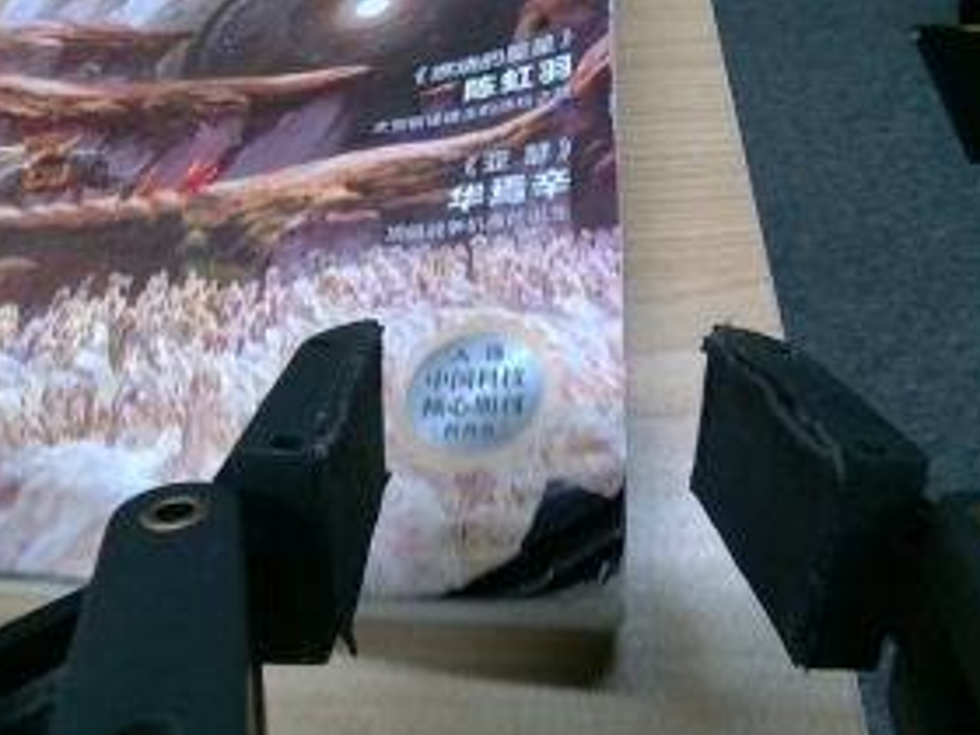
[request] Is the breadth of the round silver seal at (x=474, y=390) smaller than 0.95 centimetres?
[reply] No
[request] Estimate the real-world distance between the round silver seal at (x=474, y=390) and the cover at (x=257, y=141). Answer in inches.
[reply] About 3.6 inches apart.
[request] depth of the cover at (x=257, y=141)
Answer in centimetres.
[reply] Around 18.1 centimetres.
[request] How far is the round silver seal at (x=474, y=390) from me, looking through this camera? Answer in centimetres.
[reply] It's roughly 13.0 centimetres from the lens.
